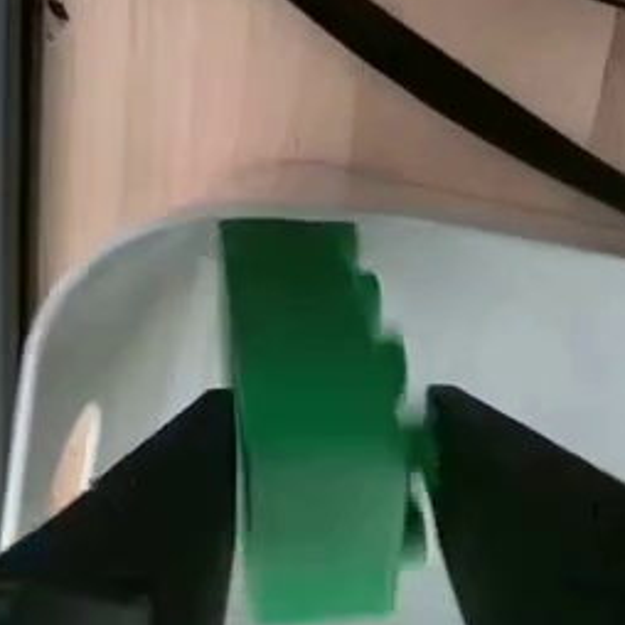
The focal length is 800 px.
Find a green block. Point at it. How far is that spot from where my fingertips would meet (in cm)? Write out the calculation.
Where the fingertips would meet: at (326, 414), depth ≈ 11.0 cm
Green block: at (316, 426), depth ≈ 8.6 cm
Forward = object depth - fingertip depth = 8.6 - 11.0 = -2.4 cm
Right of the fingertips ≈ -0.3 cm
Down from the fingertips ≈ -0.3 cm
Straight-line distance = √(forward² + right² + down²) = √((-2.4)² + (-0.3)² + (-0.3)²) = 2.4 cm
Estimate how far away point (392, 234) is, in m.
0.163
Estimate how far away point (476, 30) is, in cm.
15.3
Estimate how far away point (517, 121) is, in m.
0.153
